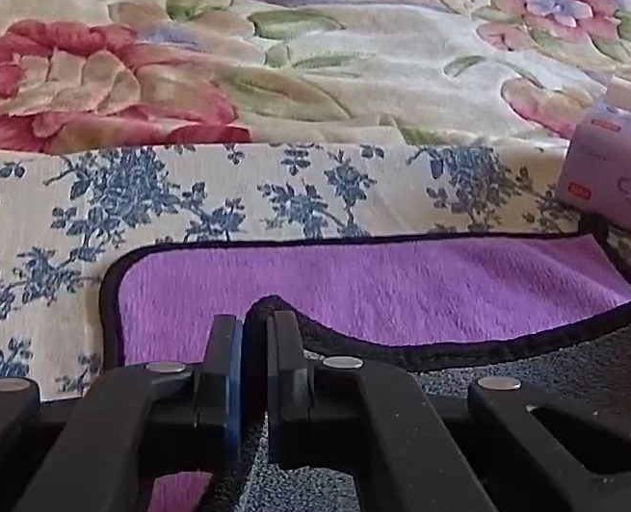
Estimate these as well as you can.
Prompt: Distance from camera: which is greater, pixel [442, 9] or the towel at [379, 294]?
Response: pixel [442, 9]

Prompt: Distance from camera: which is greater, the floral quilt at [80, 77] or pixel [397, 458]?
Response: floral quilt at [80, 77]

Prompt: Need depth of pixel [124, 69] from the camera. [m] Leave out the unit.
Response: 0.589

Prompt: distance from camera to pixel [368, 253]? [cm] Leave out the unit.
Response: 37.6

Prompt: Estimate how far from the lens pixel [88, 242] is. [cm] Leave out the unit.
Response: 35.8

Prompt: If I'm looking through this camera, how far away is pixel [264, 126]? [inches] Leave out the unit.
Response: 19.9

